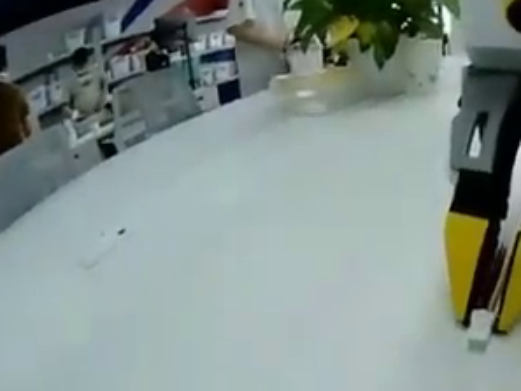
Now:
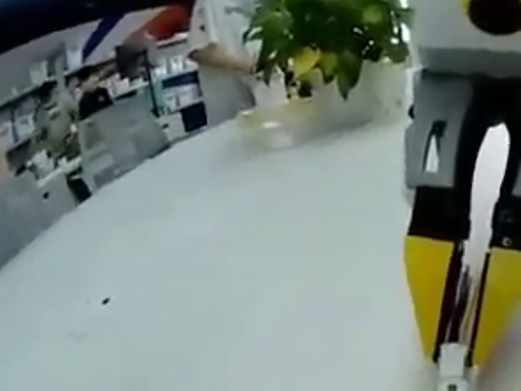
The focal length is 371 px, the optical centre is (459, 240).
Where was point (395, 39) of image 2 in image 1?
[434, 19]
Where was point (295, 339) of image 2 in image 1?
[301, 268]
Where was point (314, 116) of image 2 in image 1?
[349, 85]
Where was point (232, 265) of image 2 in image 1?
[250, 205]
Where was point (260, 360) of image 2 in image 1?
[262, 285]
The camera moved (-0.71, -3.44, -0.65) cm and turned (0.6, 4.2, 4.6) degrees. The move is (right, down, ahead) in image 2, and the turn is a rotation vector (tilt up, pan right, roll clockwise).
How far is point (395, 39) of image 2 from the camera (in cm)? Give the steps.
Same point in image 1: (434, 19)
Lens distortion: too large to triangulate
Depth: about 62.4 cm
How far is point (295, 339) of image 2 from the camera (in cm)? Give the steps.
Same point in image 1: (301, 268)
Lens distortion: too large to triangulate
Depth: about 21.1 cm
